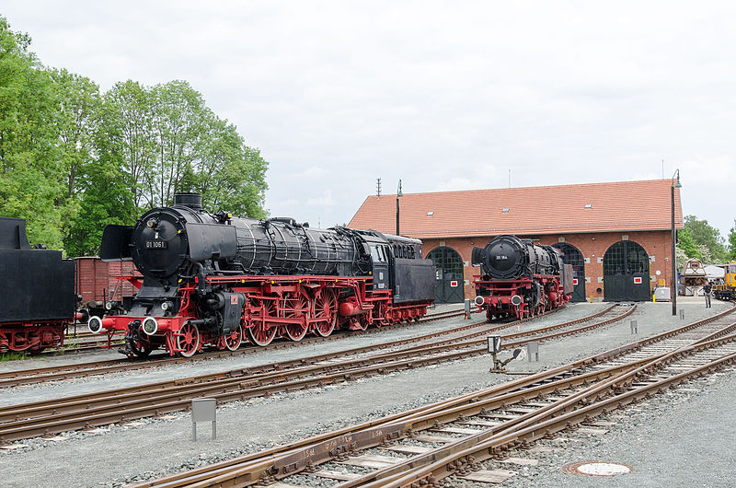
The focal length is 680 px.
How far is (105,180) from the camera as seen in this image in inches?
1544

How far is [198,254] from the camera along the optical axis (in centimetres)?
1509

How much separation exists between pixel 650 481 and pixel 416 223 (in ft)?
138

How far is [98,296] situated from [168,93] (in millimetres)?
18350

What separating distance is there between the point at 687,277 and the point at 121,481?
193 ft

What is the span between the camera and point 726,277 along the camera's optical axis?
151 ft

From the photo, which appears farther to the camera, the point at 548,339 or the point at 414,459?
the point at 548,339

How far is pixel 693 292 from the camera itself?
5231cm

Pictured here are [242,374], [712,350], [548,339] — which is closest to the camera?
[242,374]

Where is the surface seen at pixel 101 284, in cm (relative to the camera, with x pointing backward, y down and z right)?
(-2611, 153, -1021)

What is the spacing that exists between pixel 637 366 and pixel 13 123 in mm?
21734

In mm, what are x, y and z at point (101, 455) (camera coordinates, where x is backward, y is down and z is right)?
(-7023, 2178, -2747)

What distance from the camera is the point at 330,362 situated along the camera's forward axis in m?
14.2

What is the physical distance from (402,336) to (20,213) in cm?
1464

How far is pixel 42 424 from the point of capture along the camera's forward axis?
7945 mm

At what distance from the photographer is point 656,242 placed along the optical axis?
136ft

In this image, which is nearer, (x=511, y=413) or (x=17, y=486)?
(x=17, y=486)

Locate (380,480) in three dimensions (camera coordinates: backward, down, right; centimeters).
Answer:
(-557, 193, 10)

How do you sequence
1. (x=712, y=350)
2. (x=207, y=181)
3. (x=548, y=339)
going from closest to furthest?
(x=712, y=350) < (x=548, y=339) < (x=207, y=181)

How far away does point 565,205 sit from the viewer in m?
45.2

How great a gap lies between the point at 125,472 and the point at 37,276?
11133mm

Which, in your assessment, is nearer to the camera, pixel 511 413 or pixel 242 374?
pixel 511 413

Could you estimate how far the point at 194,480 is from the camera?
5633mm
